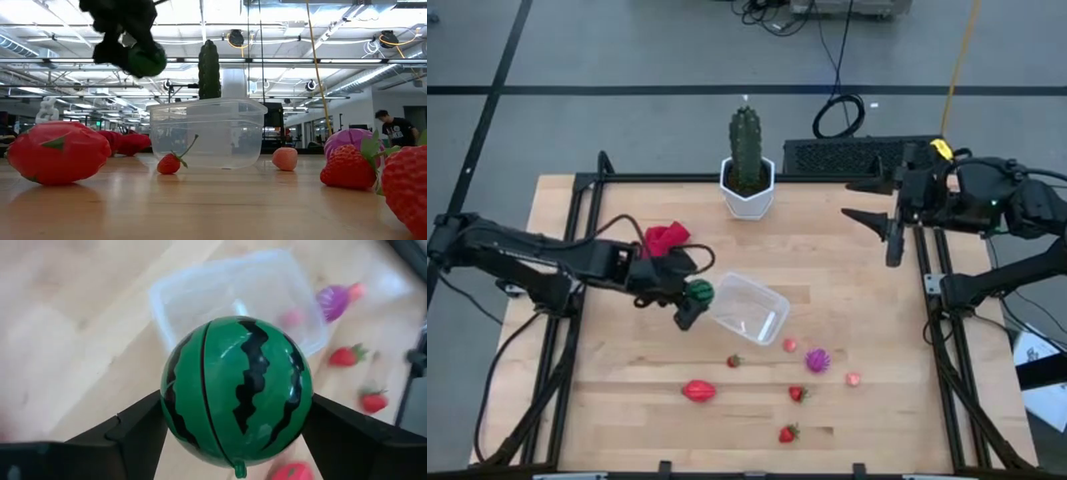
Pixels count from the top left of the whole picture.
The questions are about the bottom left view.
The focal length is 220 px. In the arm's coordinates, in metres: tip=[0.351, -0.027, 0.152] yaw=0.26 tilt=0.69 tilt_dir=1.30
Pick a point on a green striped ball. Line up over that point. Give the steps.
Green striped ball: pixel (237, 390)
Going straight down, the gripper lands at: (235, 399)
Error right in the picture ≈ -0.016 m
Error up in the picture ≈ 0.000 m
Picture right, in the arm's axes = (cos(yaw), sin(yaw)) = (cos(0.26), sin(0.26)) = (0.966, 0.257)
Picture up, in the arm's axes = (-sin(yaw), cos(yaw)) = (-0.257, 0.966)
Move = error right * picture right + error up * picture up = -0.016 * (0.966, 0.257) + 0.000 * (-0.257, 0.966) = (-0.015, -0.004) m
Target = tip + move = (0.351, -0.027) + (-0.015, -0.004) = (0.336, -0.031) m
Length of the move = sqrt((-0.015)^2 + (-0.004)^2) = 0.016 m
Lined up before moving (within 0.02 m)? 0.016 < 0.02, so yes
